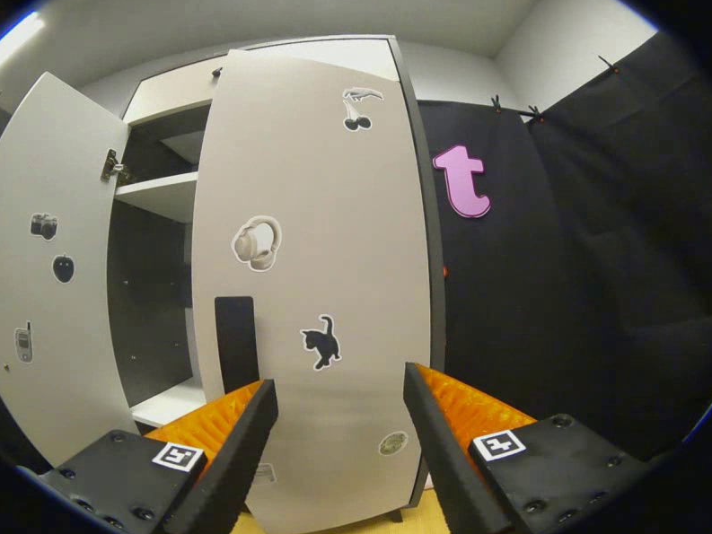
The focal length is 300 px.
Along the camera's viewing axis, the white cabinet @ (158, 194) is 39.1cm out.
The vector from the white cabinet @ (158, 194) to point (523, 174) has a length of 111.4cm.
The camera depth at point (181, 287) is 61.3cm.
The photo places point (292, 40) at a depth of 36.2cm.
